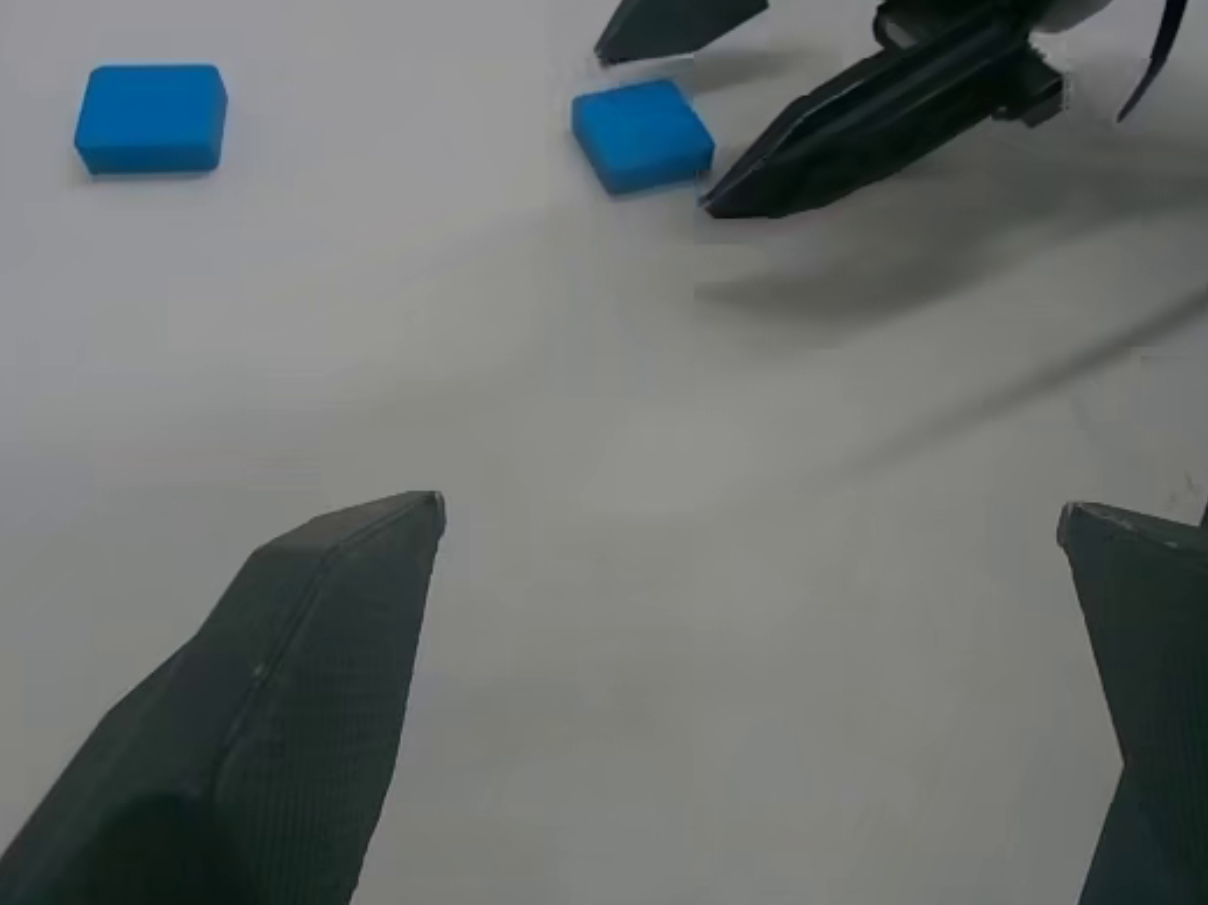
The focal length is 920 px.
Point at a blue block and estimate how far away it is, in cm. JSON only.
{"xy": [152, 117], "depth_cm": 22.6}
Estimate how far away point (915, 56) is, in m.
0.204
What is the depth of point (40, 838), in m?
0.055
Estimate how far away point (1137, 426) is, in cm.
22.0
